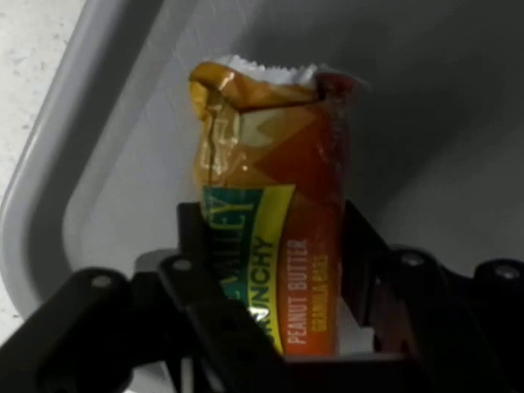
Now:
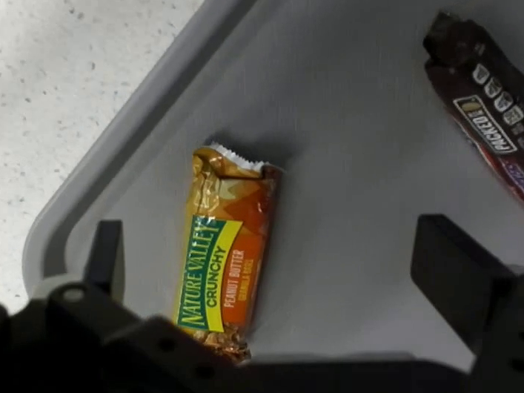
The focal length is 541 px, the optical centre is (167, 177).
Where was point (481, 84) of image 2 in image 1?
out of view
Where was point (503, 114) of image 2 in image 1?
out of view
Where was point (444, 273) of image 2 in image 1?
on the gripper
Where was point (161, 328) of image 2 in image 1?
on the gripper
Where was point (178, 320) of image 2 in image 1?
hidden
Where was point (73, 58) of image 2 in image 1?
out of view
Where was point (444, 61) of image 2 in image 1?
out of view
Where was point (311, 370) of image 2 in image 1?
on the gripper
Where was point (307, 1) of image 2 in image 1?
out of view
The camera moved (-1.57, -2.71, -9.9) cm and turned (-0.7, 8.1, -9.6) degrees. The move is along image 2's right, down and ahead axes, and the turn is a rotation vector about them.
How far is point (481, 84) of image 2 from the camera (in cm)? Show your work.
Same point in image 1: out of view, so can't triangulate
Depth ≈ 23.5 cm
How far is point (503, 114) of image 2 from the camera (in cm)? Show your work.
Same point in image 1: out of view, so can't triangulate
Depth ≈ 23.9 cm
